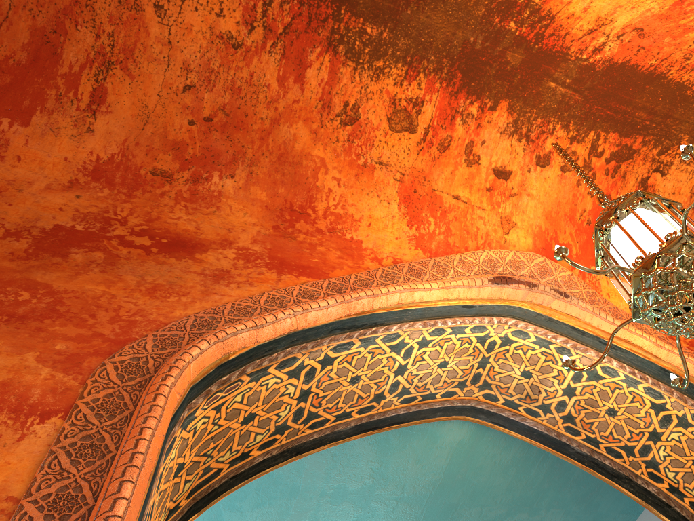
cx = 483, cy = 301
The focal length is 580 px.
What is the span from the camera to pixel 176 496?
270 cm

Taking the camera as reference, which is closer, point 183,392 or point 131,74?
point 183,392

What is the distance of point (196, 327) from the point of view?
2.51m

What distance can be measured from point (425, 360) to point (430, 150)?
1.44 m

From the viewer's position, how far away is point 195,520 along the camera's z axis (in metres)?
4.54

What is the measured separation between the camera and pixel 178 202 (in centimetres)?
324

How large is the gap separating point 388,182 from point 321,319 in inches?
51.7

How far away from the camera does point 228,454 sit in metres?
2.99

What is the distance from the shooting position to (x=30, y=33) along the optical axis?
3.16 metres

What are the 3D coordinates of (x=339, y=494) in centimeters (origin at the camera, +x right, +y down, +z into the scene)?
(-118, 157, 472)

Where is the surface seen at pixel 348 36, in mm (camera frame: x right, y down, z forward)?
(-891, -1655, 3601)

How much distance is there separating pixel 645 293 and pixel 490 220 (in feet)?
5.93

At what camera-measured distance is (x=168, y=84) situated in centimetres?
340

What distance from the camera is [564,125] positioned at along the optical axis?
13.9 ft

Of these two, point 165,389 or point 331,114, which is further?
point 331,114

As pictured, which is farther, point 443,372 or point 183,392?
point 443,372

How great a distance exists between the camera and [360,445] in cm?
447

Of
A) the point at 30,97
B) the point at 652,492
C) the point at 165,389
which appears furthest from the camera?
the point at 652,492

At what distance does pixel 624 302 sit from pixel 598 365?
552 mm

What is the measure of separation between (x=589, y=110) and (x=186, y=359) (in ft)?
10.3

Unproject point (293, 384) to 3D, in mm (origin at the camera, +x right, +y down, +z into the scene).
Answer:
(-1031, 444, 3115)

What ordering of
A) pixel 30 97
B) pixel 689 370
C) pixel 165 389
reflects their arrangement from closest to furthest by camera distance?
1. pixel 165 389
2. pixel 30 97
3. pixel 689 370

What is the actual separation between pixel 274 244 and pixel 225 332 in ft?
3.25
